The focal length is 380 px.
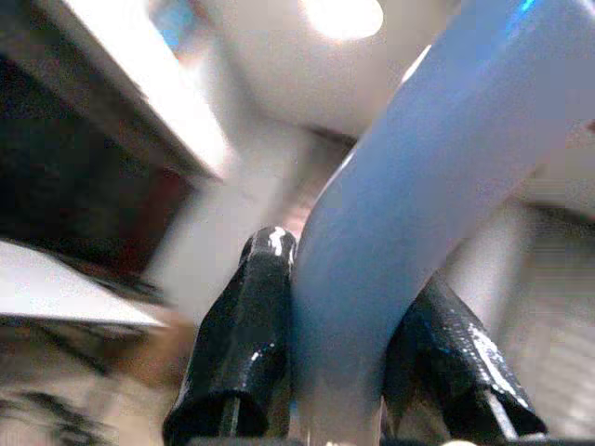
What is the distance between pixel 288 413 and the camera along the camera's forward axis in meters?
0.065

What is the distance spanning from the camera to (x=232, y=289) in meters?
0.073

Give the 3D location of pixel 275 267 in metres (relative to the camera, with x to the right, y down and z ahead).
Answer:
(-0.005, 0.010, 0.078)

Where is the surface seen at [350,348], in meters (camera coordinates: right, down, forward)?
(0.009, 0.023, 0.068)

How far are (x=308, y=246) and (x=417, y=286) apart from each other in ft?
0.064

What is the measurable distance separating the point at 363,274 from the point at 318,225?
1.1 cm

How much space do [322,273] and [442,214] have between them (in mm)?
21

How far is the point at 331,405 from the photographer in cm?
7.2

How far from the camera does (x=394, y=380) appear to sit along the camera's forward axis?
68 millimetres

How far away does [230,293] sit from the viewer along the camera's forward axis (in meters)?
0.071

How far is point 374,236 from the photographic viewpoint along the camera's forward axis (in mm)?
59

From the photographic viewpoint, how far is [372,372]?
0.070 metres

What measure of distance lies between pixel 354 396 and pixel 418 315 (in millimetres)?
22

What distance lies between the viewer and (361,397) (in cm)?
7.2

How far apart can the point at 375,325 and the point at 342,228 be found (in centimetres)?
1.9

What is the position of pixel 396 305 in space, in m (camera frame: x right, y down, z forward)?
(0.016, 0.014, 0.064)

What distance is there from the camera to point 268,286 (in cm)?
7.0
